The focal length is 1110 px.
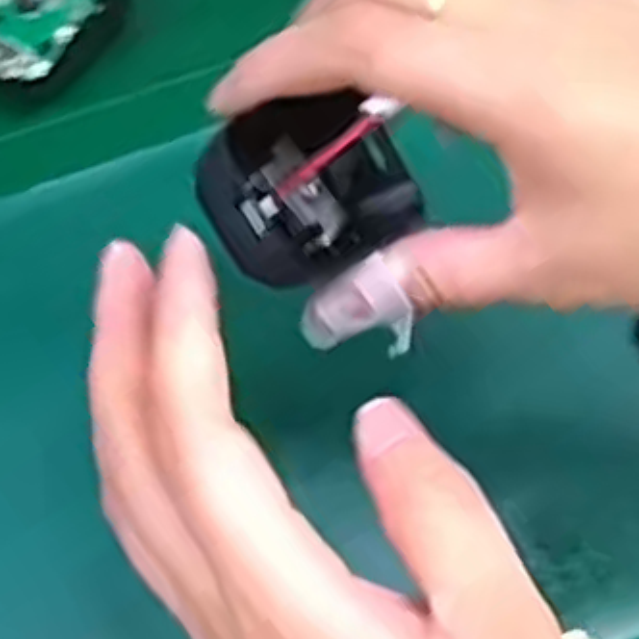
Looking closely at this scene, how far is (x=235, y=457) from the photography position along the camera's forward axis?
0.202m

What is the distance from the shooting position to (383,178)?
297mm

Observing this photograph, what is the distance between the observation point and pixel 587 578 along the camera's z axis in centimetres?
33.0

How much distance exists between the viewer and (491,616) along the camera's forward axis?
198 mm

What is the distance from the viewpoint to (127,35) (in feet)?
1.473

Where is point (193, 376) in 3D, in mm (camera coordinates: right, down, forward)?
(-24, 11, 206)

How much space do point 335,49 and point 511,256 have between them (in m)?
0.061

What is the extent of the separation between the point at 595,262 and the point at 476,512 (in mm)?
64

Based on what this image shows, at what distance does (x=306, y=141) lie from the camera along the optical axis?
28.6 centimetres

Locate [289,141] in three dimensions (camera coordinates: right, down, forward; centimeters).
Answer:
(-0.8, -4.6, 28.5)

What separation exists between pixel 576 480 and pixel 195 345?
18.2 centimetres

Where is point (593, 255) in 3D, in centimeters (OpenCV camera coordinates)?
(5.8, -1.4, 24.2)

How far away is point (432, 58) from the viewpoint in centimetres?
23.9

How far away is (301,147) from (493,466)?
12.5 centimetres

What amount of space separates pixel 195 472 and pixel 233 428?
0.036 ft

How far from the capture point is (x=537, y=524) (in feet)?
1.115

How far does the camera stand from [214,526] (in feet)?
0.652
